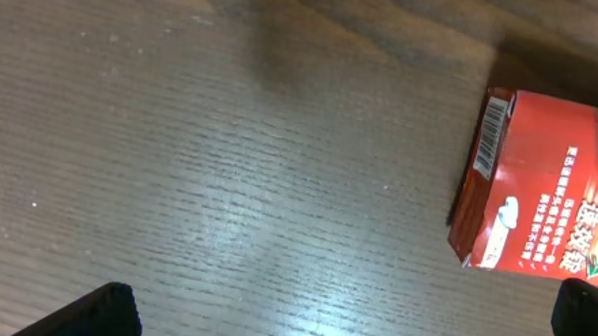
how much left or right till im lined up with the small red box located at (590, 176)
95 mm right
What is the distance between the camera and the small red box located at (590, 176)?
~163 mm
